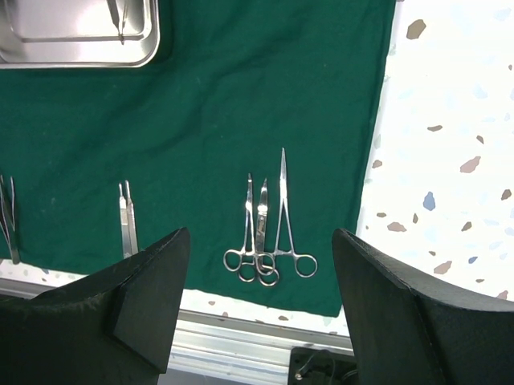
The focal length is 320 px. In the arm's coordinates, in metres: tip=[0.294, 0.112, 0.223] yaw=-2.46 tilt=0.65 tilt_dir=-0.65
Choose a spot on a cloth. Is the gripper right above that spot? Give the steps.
Cloth: pixel (250, 79)
Spot straight below the gripper: (296, 168)
Error right in the image ≈ -0.050 m
Error up in the image ≈ 0.092 m
Image right, in the arm's axes = (cos(yaw), sin(yaw)) = (cos(-2.46), sin(-2.46)) = (-0.777, -0.630)
Image up, in the arm's axes = (-sin(yaw), cos(yaw)) = (0.630, -0.777)
Move = error right × image right + error up × image up = -0.050 × (-0.777, -0.630) + 0.092 × (0.630, -0.777) = (0.097, -0.040) m
New position = tip + move = (0.294, 0.112) + (0.097, -0.040) = (0.391, 0.072) m
Distance to move = √(0.097² + (-0.040)²) = 0.105 m
Lined up (within 0.02 m)? 0.105 ≥ 0.02, so no
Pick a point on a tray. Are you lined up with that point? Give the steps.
Tray: pixel (45, 34)
Spot straight below the gripper: (296, 168)
Error right in the image ≈ -0.289 m
Error up in the image ≈ 0.147 m
Image right, in the arm's axes = (cos(yaw), sin(yaw)) = (cos(-2.46), sin(-2.46)) = (-0.777, -0.630)
Image up, in the arm's axes = (-sin(yaw), cos(yaw)) = (0.630, -0.777)
Move = error right × image right + error up × image up = -0.289 × (-0.777, -0.630) + 0.147 × (0.630, -0.777) = (0.317, 0.068) m
New position = tip + move = (0.294, 0.112) + (0.317, 0.068) = (0.611, 0.180) m
Distance to move = √(0.317² + 0.068²) = 0.324 m
Lined up (within 0.02 m)? 0.324 ≥ 0.02, so no
